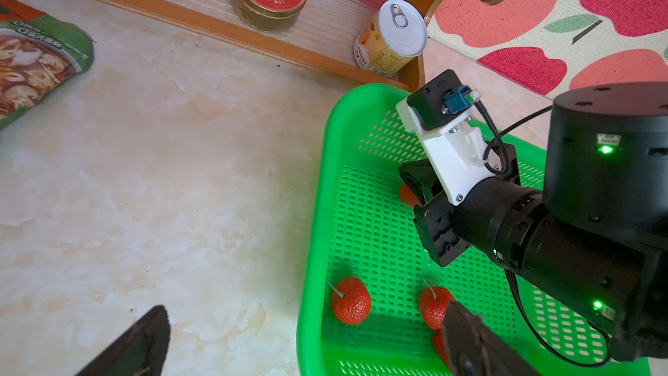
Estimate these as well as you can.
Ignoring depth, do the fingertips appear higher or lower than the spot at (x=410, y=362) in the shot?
Higher.

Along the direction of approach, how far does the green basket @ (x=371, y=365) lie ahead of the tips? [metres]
0.088 m.

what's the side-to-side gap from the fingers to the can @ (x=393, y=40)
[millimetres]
Right 111 mm.

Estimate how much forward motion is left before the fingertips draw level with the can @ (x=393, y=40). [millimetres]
301 mm.

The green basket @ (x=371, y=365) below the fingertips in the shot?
Yes.

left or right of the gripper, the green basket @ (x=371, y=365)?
Right.

